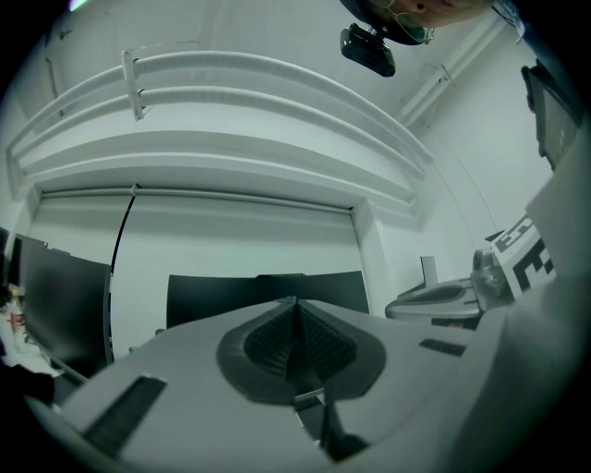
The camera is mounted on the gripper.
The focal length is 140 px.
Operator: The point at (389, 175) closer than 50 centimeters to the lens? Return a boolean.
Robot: false
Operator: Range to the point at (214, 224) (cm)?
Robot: 76.6 centimeters
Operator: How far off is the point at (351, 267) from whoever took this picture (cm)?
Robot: 101.1 centimeters
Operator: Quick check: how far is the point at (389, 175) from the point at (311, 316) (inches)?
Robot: 65.8 inches
